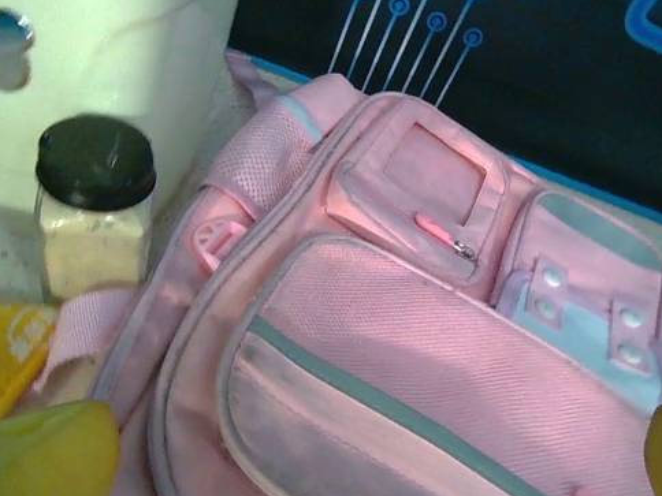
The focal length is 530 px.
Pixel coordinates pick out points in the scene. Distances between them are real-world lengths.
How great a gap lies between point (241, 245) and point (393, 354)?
9.3 centimetres

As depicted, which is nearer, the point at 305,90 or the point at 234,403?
the point at 234,403

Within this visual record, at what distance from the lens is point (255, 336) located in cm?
23.2

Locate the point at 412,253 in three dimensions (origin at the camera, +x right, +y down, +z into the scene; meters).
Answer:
(0.049, 0.003, 0.313)

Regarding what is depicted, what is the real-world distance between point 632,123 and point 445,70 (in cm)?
20.2

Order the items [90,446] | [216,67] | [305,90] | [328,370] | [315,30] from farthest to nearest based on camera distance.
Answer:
[315,30], [305,90], [216,67], [328,370], [90,446]

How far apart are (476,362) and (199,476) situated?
0.142m

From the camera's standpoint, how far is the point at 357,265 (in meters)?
0.285

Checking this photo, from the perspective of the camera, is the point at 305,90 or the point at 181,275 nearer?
the point at 181,275

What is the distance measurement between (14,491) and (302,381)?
0.521 feet

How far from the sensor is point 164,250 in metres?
0.269

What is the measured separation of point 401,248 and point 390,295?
0.040 m

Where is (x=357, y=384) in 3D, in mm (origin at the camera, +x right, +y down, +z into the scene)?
(12, 59, 232)

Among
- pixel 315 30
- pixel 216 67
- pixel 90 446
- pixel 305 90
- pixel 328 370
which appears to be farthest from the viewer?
pixel 315 30

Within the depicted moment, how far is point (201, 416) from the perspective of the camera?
21.9 centimetres

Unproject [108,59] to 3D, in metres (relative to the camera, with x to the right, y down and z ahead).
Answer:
(-0.085, -0.073, 0.210)

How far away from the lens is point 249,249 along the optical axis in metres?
0.272

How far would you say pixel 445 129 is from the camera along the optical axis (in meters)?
0.407

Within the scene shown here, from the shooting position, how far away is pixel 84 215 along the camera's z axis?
0.213 m

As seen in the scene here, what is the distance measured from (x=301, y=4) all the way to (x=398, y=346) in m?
0.347

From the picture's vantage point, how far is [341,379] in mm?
231

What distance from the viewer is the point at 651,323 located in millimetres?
346
